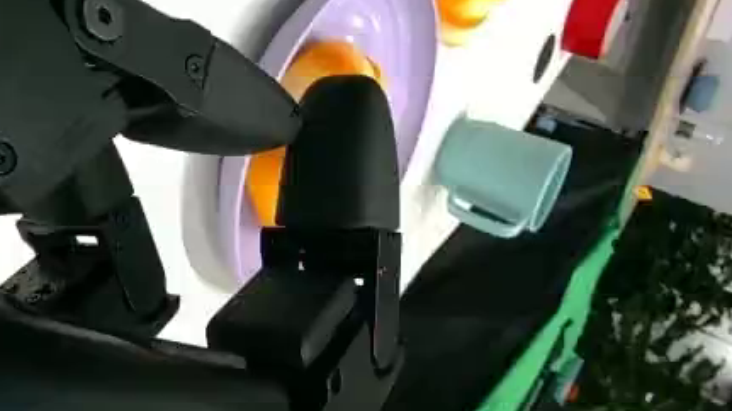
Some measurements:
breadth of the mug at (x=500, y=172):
113 mm
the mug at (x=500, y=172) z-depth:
549 mm
